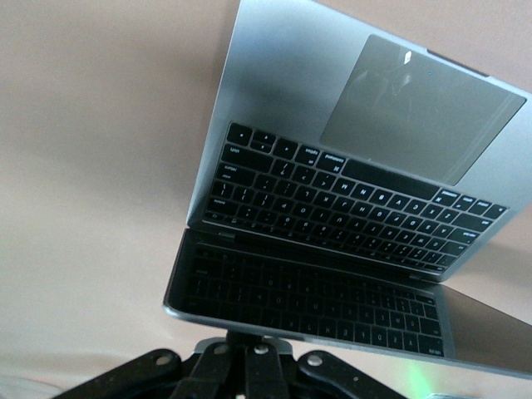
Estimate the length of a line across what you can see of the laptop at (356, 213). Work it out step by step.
Physical span ≈ 22.3 cm
Endpoints: (323, 342), (401, 39)
Apparent span = sqrt((401 - 323)^2 + (342 - 39)^2) = 313 px
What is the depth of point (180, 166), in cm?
27.1
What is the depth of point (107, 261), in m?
0.341
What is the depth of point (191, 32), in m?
0.208
